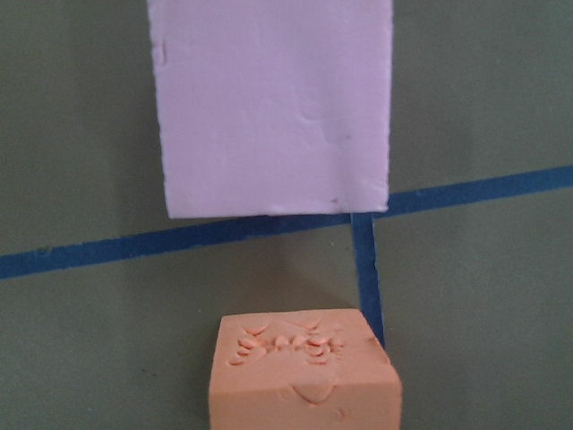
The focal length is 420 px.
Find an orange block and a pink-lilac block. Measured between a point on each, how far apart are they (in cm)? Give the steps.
Orange block: at (303, 376), depth ≈ 12.7 cm
Pink-lilac block: at (273, 107), depth ≈ 11.2 cm
Offset across the image ≈ 7.9 cm
Depth offset = 12.7 − 11.2 = 1.5 cm
Total distance = √(offset across the image² + depth offset²) = √(7.9² + 1.5²) = 8.0 cm
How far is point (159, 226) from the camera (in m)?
0.17
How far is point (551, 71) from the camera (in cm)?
17.6
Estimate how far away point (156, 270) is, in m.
0.18
